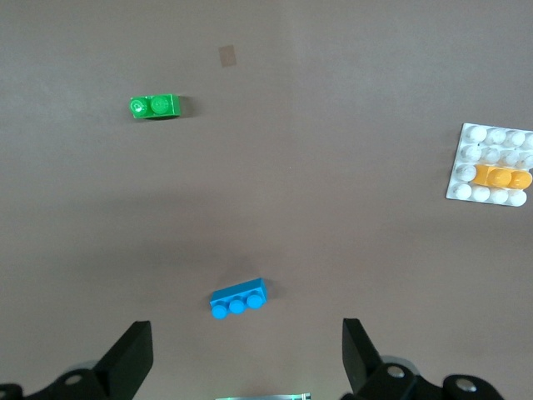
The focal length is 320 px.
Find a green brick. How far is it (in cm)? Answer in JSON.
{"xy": [158, 106], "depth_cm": 47.7}
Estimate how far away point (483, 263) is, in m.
0.58
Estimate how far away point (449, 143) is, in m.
0.54
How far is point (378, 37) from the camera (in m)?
0.50
